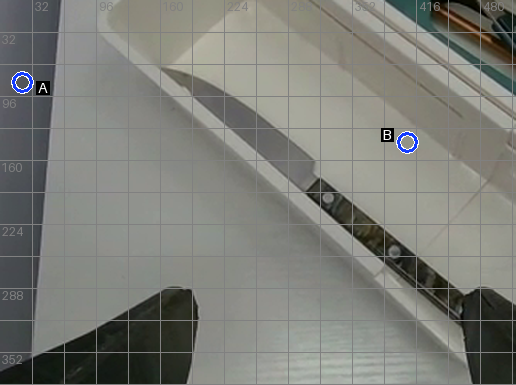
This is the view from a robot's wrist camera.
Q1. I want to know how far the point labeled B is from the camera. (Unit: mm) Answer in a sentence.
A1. The distance from the camera to the point labeled B is 329 mm.

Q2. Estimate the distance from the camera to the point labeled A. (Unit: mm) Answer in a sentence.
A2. In camera coordinates, the point labeled A has a depth of 404 mm.

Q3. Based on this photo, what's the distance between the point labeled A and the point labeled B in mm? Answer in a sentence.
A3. Taking depth into account, the point labeled A and the point labeled B are 242 mm apart.

